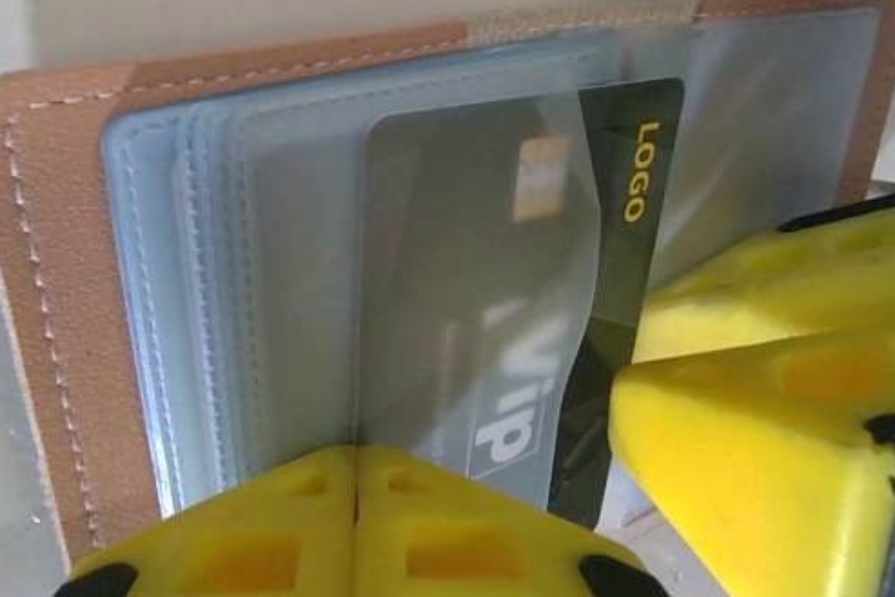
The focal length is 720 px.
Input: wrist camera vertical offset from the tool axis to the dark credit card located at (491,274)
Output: 2.2 cm up
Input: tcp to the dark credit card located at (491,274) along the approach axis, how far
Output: 1.6 cm
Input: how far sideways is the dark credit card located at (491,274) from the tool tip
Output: 1.8 cm to the right
